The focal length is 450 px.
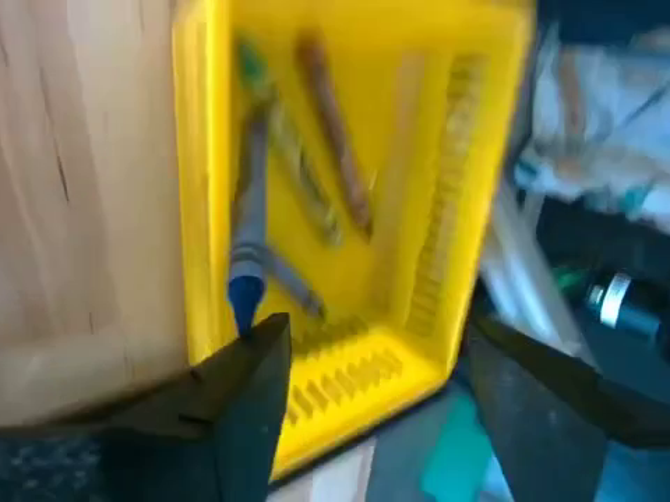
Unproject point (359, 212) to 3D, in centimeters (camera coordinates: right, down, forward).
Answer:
(1.1, -1.7, 20.0)

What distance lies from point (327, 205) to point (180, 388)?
0.423 ft

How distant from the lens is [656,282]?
13.99 inches

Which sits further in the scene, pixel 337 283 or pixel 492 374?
pixel 337 283

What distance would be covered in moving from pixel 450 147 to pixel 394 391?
0.337ft

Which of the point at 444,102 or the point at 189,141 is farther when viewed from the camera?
the point at 444,102

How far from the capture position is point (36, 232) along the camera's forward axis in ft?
0.442

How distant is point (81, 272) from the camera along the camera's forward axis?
14.7 cm

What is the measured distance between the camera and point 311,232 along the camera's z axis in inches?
7.71

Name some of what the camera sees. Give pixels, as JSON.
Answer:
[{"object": "blue crayon", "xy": [246, 239]}]

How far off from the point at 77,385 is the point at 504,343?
0.486ft

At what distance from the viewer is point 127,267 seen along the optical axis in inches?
6.14

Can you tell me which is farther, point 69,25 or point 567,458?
point 69,25

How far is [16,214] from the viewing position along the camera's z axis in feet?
0.424

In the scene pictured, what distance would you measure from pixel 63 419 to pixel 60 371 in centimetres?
2.0

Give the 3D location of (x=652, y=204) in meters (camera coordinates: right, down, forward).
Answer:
(1.033, -0.152, 1.448)

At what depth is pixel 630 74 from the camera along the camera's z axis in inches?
54.93

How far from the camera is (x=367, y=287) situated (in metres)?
0.220
